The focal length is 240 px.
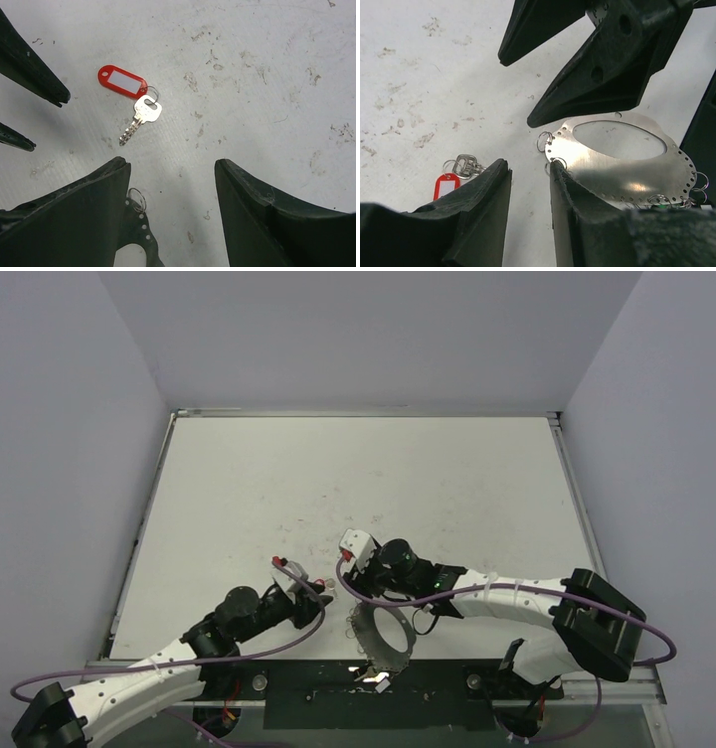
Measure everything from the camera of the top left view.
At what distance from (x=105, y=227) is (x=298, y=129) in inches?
8.52

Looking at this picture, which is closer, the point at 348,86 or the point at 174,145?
the point at 174,145

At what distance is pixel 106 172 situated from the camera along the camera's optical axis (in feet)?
0.372

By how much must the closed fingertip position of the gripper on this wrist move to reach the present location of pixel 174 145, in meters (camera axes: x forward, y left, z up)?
(0.080, -0.001, 0.007)

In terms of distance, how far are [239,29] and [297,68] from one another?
7.4 cm

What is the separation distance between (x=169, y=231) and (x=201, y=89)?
0.137 metres

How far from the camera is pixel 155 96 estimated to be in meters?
0.234

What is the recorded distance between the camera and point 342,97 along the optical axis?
0.259 meters

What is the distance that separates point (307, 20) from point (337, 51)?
0.049 m

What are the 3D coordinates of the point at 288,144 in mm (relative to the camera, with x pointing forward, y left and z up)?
(243, -112, -11)

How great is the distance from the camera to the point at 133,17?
0.801ft

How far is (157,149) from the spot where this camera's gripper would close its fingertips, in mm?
79

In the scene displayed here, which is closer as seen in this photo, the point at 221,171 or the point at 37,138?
the point at 221,171

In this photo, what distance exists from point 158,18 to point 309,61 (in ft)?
0.552

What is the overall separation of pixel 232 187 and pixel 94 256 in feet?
0.202

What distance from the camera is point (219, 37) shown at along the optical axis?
252 millimetres

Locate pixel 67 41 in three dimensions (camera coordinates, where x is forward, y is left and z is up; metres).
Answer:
(0.232, 0.107, 0.089)

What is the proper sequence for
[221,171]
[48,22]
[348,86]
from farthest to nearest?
[348,86] → [48,22] → [221,171]

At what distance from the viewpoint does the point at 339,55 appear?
0.267 m

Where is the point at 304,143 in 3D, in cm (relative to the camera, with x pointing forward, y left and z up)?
(24.5, -12.8, -1.0)

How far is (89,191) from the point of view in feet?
0.294

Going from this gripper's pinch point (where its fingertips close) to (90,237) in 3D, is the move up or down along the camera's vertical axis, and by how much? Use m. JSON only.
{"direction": "down", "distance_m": 0.019}

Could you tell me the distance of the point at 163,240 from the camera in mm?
215

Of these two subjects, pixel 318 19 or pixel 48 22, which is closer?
pixel 48 22

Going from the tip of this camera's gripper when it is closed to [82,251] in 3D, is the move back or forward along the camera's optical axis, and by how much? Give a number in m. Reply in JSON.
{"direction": "back", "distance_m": 0.071}

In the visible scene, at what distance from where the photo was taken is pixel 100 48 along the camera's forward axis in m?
0.235

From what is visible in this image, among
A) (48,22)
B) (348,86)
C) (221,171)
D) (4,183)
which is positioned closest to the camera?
(221,171)
